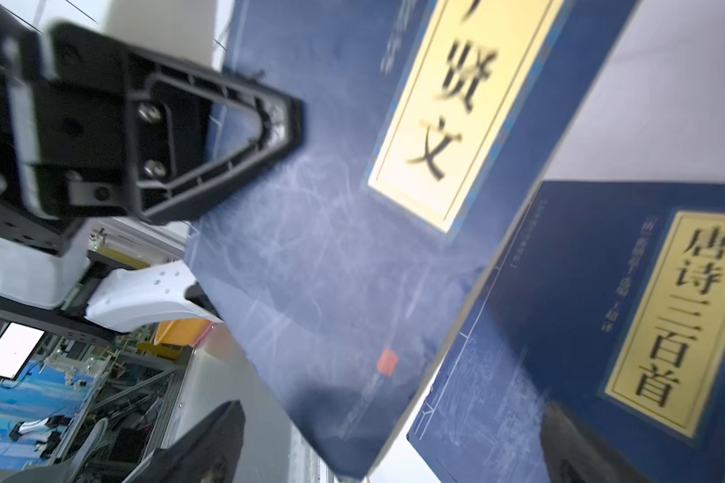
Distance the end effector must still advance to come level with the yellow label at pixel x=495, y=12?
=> ~24 mm
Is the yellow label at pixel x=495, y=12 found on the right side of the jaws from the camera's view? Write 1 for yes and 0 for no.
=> 1
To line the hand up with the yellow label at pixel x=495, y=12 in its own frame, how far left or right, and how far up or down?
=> right 24 mm; up 102 mm
